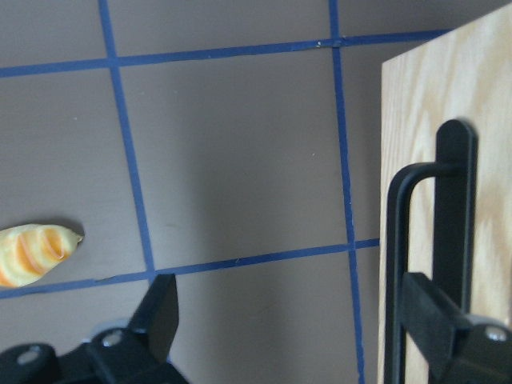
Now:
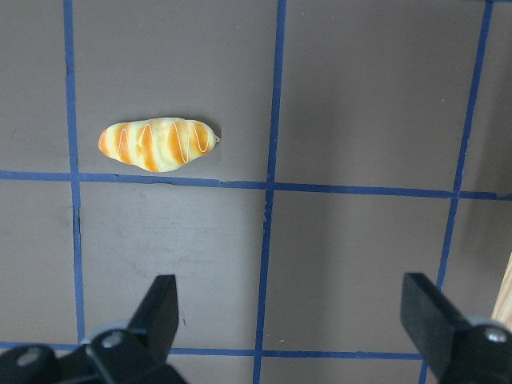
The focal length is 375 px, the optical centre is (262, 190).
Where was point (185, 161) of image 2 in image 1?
[42, 271]
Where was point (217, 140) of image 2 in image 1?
[79, 239]
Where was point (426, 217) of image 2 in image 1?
[325, 274]
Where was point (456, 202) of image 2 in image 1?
[354, 254]
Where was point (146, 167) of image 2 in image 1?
[3, 284]
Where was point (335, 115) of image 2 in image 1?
[204, 189]
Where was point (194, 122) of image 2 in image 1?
[44, 229]
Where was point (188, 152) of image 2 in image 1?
[42, 262]
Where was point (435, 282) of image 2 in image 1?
[353, 339]
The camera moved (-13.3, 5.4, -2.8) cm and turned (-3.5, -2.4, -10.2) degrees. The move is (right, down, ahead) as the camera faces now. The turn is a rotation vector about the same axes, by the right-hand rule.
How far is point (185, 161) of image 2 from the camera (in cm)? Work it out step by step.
Match in image 1: (42, 271)
Lens distortion: small
Without the rotation = (42, 271) rotated by (3.5, 2.4, 10.2) degrees = (56, 208)
Disparity in x = 56 − 185 = -129 px
Pixels from centre = 56 − 262 = -206 px
Depth = (focal length × move right − pixels from centre × move ahead) ÷ disparity = (375 × (-13.3) − (-206) × (-2.8)) ÷ (-129) = (-4987.5 − 576.8) ÷ (-129) = -5564.3 ÷ (-129) = 43.1 cm
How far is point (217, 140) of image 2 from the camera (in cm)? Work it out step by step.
Match in image 1: (79, 239)
Lens distortion: small
Without the rotation = (79, 239) rotated by (3.5, 2.4, 10.2) degrees = (95, 184)
Disparity in x = 95 − 217 = -122 px
Pixels from centre = 95 − 262 = -167 px
Depth = (focal length × move right − pixels from centre × move ahead) ÷ disparity = (375 × (-13.3) − (-167) × (-2.8)) ÷ (-122) = (-4987.5 − 467.6) ÷ (-122) = -5455.1 ÷ (-122) = 44.7 cm
